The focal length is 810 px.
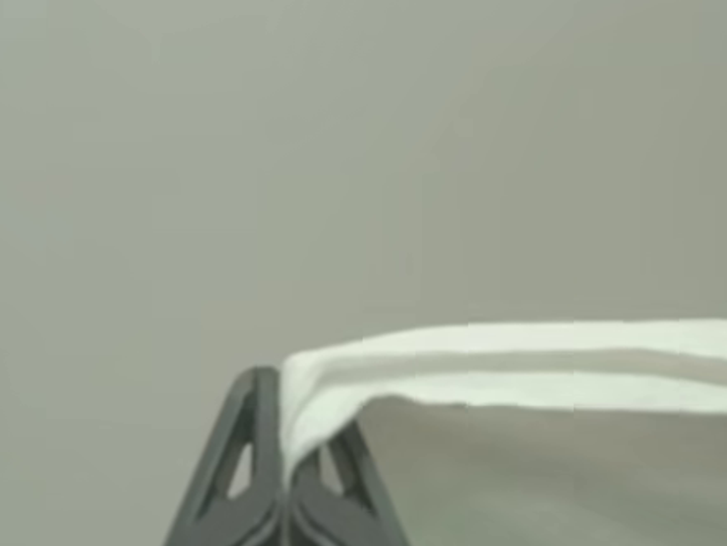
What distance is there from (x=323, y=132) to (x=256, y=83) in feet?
0.154

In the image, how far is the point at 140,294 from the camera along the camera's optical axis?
46.6 cm

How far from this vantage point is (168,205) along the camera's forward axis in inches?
17.63

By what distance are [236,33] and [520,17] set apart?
167mm

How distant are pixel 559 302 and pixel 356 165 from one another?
140 mm

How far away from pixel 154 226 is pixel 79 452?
14.6 cm

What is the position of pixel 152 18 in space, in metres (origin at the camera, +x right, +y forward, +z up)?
(-0.115, 0.437, 0.138)

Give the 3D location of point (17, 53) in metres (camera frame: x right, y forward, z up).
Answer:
(-0.184, 0.416, 0.118)

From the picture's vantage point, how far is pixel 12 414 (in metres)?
0.451

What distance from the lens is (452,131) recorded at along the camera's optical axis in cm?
48.2

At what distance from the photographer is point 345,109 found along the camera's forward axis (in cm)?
46.9

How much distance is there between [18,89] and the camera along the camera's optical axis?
41.6 centimetres

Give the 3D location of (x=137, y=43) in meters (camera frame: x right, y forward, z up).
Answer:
(-0.123, 0.435, 0.125)

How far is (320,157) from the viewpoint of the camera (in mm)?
466

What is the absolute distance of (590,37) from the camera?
50.9 centimetres

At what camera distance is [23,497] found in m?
0.454

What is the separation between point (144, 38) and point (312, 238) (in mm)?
143
